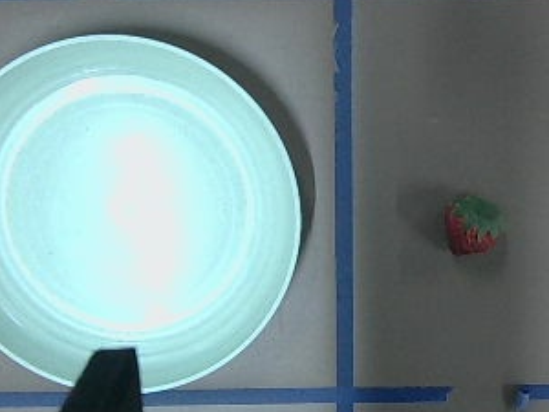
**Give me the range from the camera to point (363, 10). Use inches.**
17.9 inches

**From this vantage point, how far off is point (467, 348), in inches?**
19.6 inches

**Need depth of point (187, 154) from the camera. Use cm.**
47.1 centimeters

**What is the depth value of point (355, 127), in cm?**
47.0 centimeters

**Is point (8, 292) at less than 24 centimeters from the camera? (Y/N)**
N

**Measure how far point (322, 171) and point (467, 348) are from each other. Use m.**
0.135 meters

